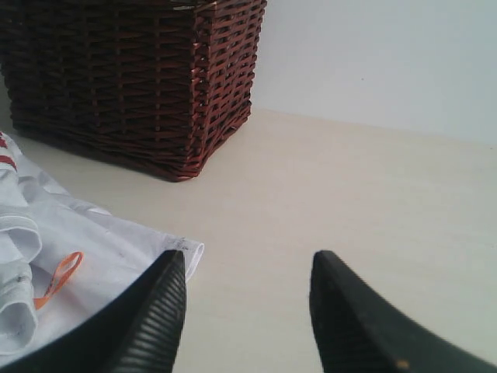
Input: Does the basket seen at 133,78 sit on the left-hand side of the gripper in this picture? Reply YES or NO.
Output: YES
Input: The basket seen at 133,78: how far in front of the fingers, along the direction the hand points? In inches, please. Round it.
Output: 12 in
